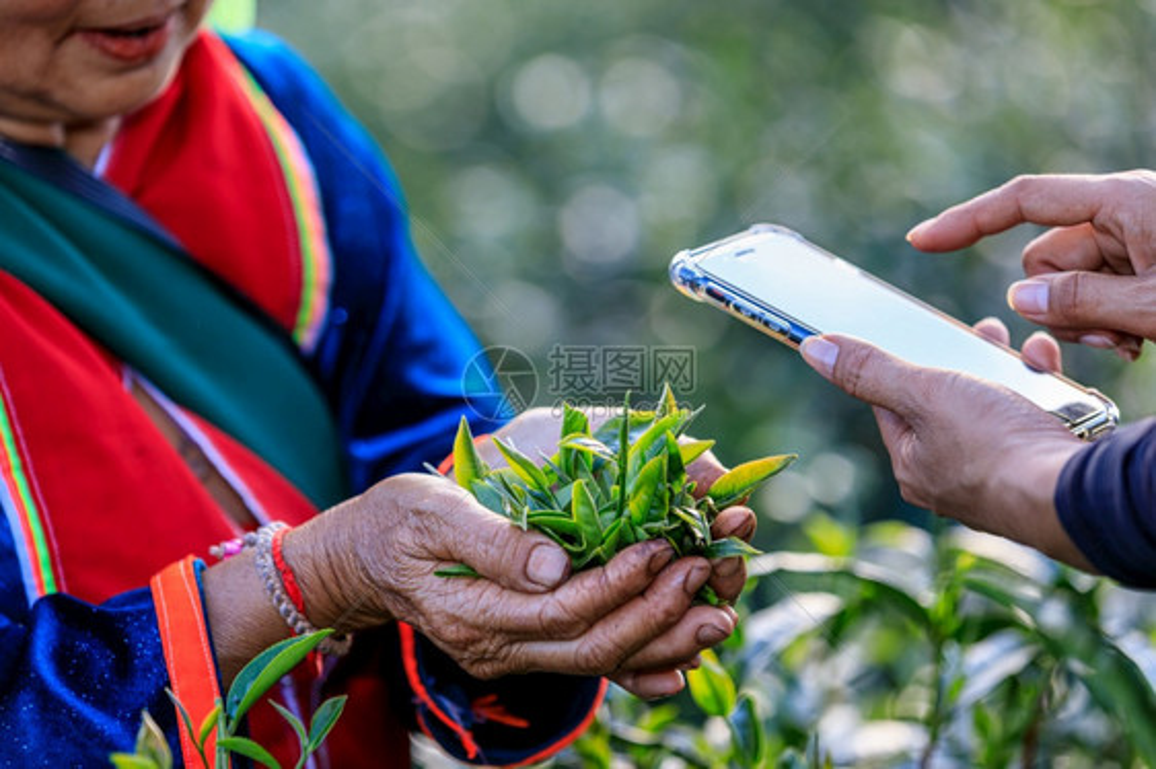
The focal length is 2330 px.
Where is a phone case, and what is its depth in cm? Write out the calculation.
Position in the image: (795, 332)
Edge pixels: (675, 258), (1115, 418)
Size in pixels = sqrt((1115 - 675)**2 + (418 - 258)**2) = 468 px
Real size ~ 14.9 cm
Depth = focal length * real size / size in pixels = 2330 * 14.9 / 468 = 74.2 cm
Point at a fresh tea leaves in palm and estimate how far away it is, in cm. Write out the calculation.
Position in the image: (611, 486)
Edge pixels: (455, 478), (780, 469)
Size in pixels = sqrt((780 - 455)**2 + (478 - 469)**2) = 325 px
Real size ~ 9.5 cm
Depth = focal length * real size / size in pixels = 2330 * 9.5 / 325 = 68.1 cm
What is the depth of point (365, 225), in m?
0.848
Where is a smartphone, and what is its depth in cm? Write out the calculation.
Position in the image: (864, 311)
Edge pixels: (679, 253), (1115, 414)
Size in pixels = sqrt((1115 - 679)**2 + (414 - 253)**2) = 465 px
Real size ~ 15.0 cm
Depth = focal length * real size / size in pixels = 2330 * 15.0 / 465 = 75.2 cm
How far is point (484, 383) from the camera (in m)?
0.853
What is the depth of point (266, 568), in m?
0.719
